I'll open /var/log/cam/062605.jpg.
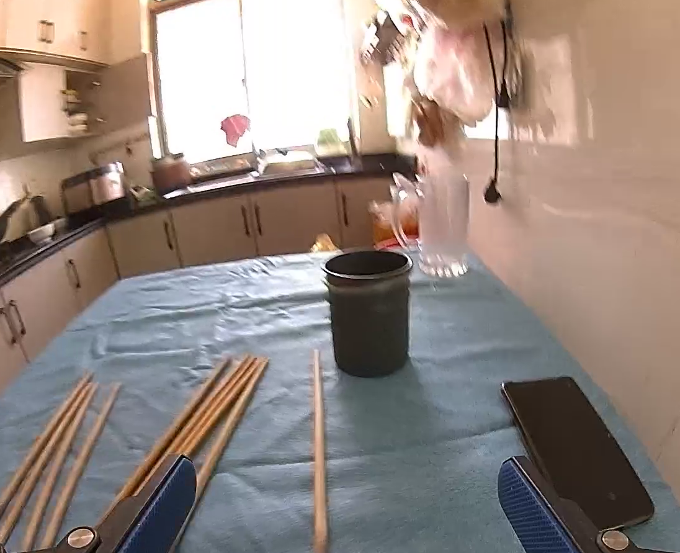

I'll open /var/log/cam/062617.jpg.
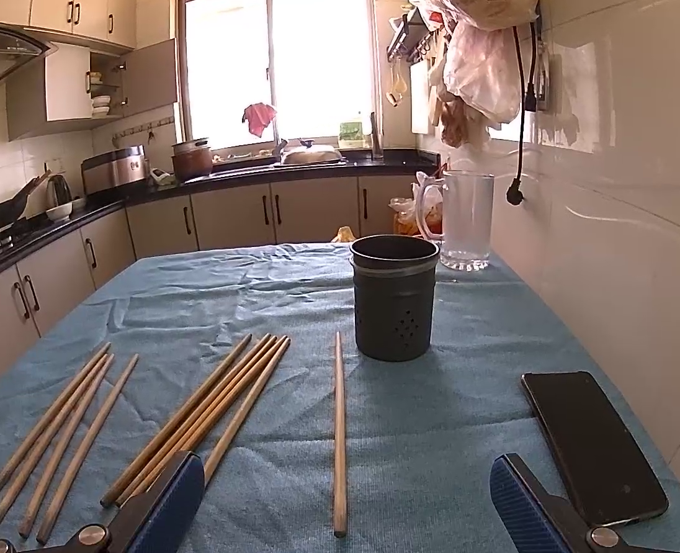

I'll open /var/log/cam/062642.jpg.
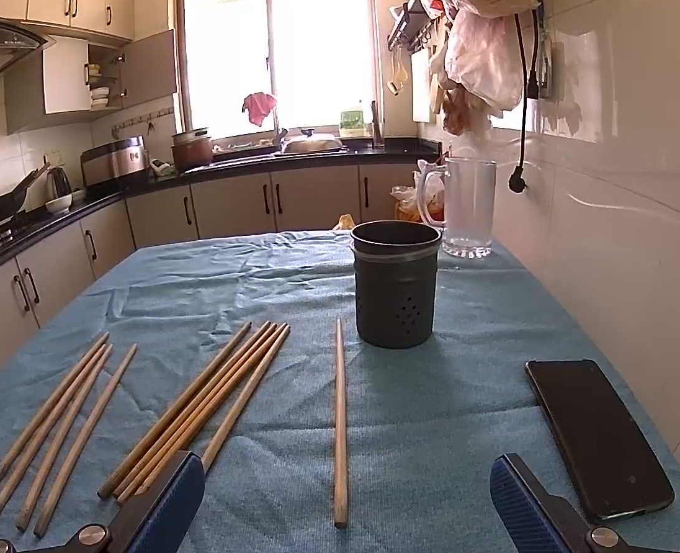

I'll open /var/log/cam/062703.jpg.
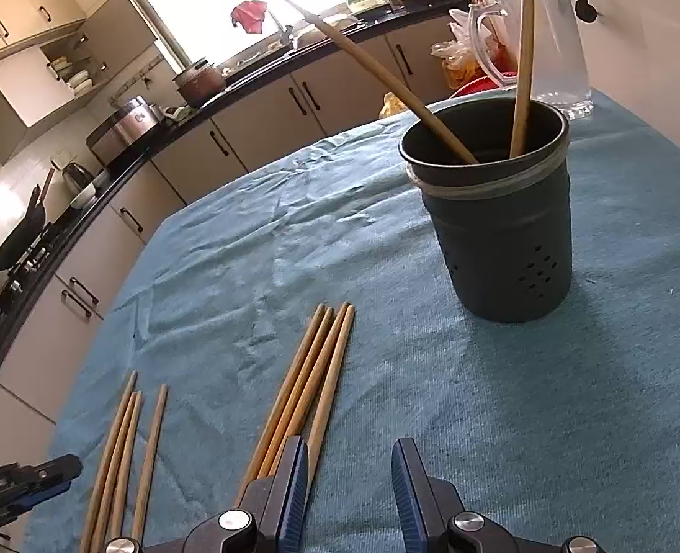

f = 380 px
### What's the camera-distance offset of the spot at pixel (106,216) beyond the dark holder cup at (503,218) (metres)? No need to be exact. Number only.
1.06

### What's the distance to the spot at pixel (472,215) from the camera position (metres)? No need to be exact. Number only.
0.15

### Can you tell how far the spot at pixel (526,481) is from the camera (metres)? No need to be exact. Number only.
0.13

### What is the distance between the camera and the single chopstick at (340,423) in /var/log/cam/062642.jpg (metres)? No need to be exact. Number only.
0.25

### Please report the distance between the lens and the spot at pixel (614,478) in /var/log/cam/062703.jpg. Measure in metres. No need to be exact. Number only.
0.11

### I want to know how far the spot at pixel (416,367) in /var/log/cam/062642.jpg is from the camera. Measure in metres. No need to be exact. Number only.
0.32

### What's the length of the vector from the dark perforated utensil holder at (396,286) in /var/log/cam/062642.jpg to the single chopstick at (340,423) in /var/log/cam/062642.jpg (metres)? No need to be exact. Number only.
0.13

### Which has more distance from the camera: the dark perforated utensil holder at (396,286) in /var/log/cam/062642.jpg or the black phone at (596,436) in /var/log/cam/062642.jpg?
dark perforated utensil holder

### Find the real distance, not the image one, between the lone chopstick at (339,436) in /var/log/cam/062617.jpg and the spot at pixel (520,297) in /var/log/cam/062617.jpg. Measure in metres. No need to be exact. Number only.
0.34

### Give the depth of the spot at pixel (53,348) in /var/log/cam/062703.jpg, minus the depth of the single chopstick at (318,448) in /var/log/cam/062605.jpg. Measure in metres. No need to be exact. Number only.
0.61

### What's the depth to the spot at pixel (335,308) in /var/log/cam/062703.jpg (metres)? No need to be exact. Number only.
0.27

